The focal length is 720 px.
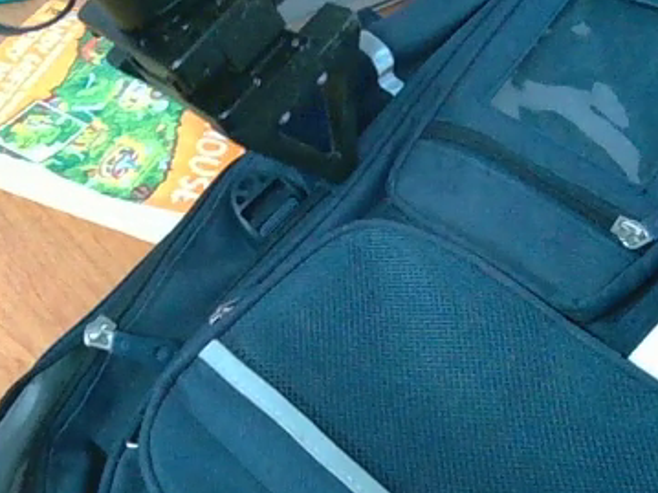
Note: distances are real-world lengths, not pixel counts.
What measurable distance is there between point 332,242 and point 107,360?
10.4cm

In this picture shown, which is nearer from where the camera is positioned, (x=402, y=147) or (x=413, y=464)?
(x=413, y=464)

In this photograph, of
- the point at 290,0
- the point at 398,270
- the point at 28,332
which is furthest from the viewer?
the point at 290,0

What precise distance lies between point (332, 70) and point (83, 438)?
0.580 ft

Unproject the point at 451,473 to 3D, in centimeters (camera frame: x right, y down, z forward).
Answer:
(4.2, 7.9, 24.3)

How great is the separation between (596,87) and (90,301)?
10.23 inches

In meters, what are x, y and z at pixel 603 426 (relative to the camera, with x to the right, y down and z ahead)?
(0.098, 0.064, 0.253)

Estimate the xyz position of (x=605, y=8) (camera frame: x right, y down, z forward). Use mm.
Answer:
(127, -109, 339)

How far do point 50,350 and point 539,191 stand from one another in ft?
0.696

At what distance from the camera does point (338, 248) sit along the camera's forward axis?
0.300 m

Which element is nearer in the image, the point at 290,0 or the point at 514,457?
the point at 514,457

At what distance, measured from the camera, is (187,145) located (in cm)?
38.4

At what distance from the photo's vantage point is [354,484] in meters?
0.239

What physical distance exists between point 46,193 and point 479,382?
0.816 feet

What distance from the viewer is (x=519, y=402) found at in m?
0.259

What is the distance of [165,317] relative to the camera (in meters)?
0.299

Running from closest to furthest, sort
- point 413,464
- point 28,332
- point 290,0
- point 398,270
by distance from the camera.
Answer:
point 413,464
point 398,270
point 28,332
point 290,0

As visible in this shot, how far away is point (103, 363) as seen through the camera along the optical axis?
28.9 centimetres

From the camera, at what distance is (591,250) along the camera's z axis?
11.63 inches

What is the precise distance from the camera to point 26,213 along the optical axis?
0.391 m

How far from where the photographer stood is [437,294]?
0.284 m

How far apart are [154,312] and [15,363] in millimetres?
92
